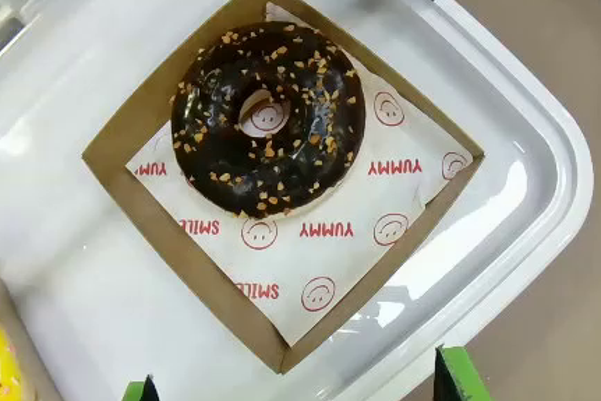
**Of the cardboard box at (142, 115) and the chocolate donut at (269, 175), which sits deeper in the scene?
A) the cardboard box B) the chocolate donut**
A

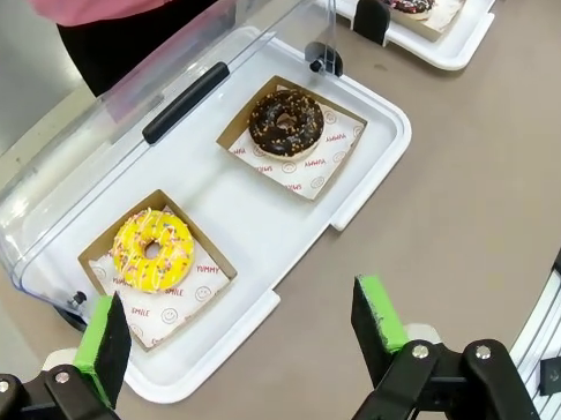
**Of the yellow donut at (159, 274) and the chocolate donut at (288, 121), which sits deeper in the scene?
A) the chocolate donut B) the yellow donut**
A

